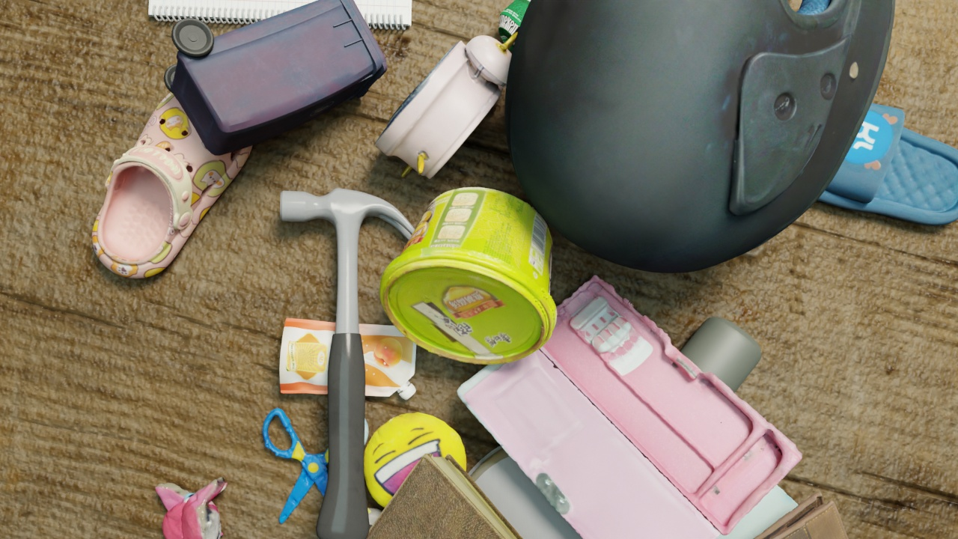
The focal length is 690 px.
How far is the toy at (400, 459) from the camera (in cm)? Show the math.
Opposite edges: (364, 480), (460, 437)
Physical size ~ 9.6 cm
Size in pixels = sqrt((460 - 364)**2 + (480 - 437)**2) = 105 px
Depth = focal length * physical size / size in pixels = 690 * 9.6 / 105 = 63.1 cm
